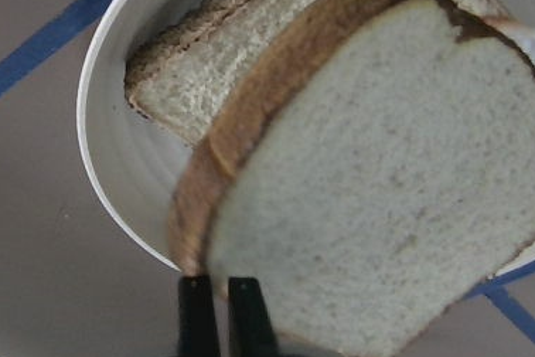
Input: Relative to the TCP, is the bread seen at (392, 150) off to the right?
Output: Yes.
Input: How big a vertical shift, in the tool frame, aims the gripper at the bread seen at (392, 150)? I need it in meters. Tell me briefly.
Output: Just 0.039 meters up.
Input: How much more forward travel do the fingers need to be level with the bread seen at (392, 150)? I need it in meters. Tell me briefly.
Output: Roughly 0.012 meters ahead of the tips.
